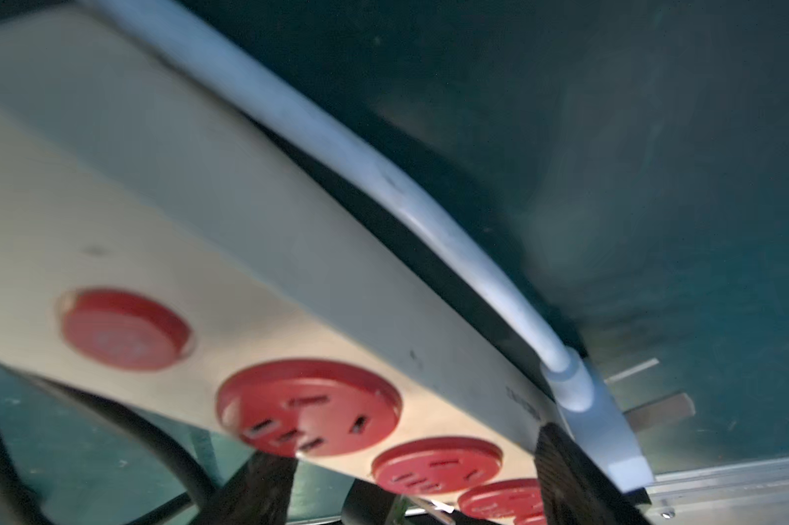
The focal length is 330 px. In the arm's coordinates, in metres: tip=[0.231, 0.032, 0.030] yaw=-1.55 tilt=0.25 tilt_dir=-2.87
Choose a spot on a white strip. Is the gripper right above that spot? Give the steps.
White strip: pixel (140, 9)
Where the gripper would land: (412, 451)
Gap right in the image: about -0.035 m
Gap up in the image: about 0.096 m
Image right, in the arm's axes = (cos(yaw), sin(yaw)) = (cos(-1.55), sin(-1.55)) = (0.021, -1.000)
Image up, in the arm's axes = (-sin(yaw), cos(yaw)) = (1.000, 0.021)
Move = gap right * image right + gap up * image up = -0.035 * (0.021, -1.000) + 0.096 * (1.000, 0.021) = (0.095, 0.037) m
New position = tip + move = (0.231, 0.032) + (0.095, 0.037) = (0.326, 0.069) m
Distance to move = sqrt(0.095^2 + 0.037^2) = 0.102 m
Lined up (within 0.02 m)? 0.102 >= 0.02, so no
